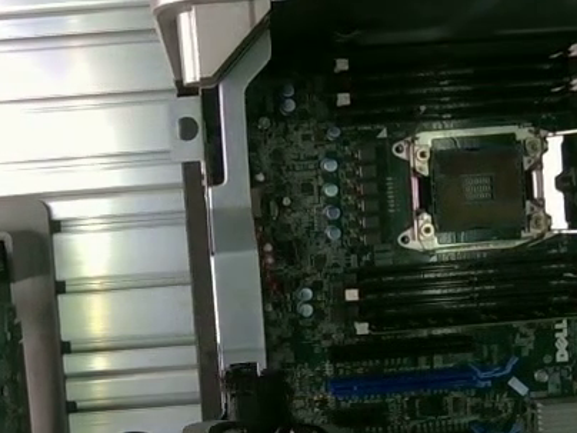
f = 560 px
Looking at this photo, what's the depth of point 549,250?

36.9 cm

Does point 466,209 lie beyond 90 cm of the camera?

no

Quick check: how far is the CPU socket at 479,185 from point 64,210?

26.2 cm

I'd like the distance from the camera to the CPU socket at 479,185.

36.3 cm

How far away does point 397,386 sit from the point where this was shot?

35.6 cm

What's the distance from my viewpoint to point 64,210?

35.1 cm

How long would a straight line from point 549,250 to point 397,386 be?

12.7 cm

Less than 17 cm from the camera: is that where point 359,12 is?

no

